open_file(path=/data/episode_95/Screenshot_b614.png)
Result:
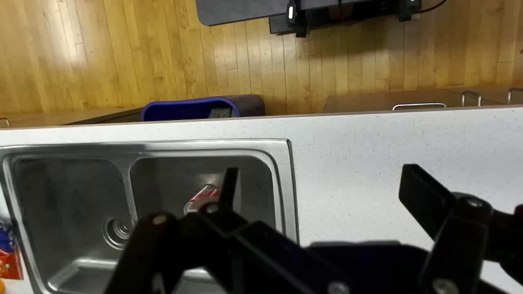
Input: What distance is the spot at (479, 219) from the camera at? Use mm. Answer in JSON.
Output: {"answer_mm": 101}
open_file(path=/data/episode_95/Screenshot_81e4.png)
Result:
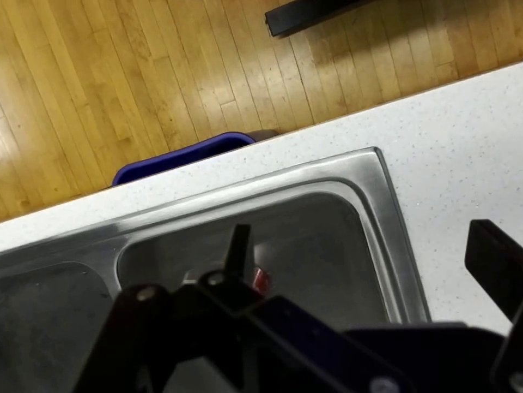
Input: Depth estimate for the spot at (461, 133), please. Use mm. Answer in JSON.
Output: {"answer_mm": 436}
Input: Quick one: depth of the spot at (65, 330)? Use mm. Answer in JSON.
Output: {"answer_mm": 796}
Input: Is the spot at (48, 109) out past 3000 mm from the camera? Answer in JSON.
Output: {"answer": false}
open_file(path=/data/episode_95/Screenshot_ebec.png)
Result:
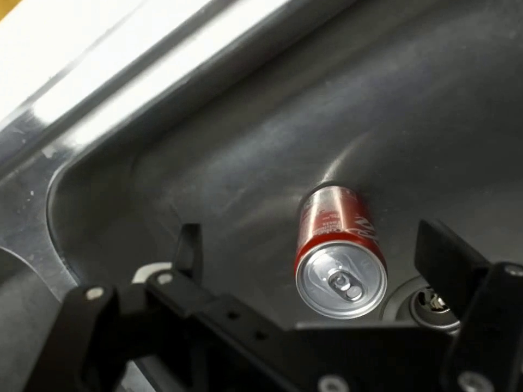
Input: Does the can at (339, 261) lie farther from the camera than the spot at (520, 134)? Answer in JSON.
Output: {"answer": false}
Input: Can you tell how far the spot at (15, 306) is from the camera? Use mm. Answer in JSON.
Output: {"answer_mm": 435}
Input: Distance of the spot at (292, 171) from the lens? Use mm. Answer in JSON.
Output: {"answer_mm": 336}
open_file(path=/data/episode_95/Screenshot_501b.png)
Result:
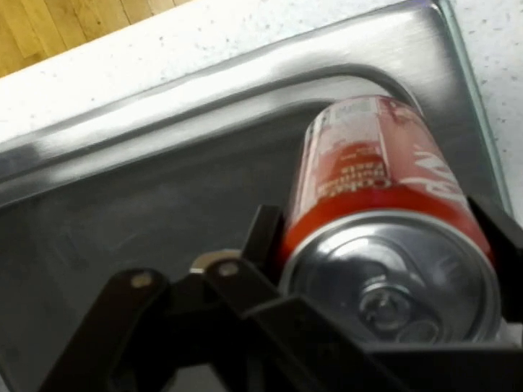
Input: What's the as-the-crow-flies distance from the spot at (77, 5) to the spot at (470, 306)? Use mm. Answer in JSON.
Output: {"answer_mm": 1256}
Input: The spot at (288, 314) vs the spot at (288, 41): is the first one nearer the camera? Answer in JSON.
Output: {"answer": true}
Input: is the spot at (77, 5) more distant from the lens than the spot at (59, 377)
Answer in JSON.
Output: {"answer": true}
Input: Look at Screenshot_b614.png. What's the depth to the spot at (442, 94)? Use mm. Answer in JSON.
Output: {"answer_mm": 1087}
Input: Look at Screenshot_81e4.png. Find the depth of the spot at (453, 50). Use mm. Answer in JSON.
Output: {"answer_mm": 1169}
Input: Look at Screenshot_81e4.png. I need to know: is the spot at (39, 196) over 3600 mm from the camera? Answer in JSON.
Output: {"answer": false}
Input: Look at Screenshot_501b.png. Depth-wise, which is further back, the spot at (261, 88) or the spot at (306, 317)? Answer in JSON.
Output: {"answer": "spot at (261, 88)"}
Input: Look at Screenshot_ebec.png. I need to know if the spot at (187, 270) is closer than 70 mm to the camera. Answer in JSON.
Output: {"answer": false}
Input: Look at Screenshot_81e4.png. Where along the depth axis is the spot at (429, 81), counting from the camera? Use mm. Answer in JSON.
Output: {"answer_mm": 1205}
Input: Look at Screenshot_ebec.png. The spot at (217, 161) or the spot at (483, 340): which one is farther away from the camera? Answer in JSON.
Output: {"answer": "spot at (217, 161)"}
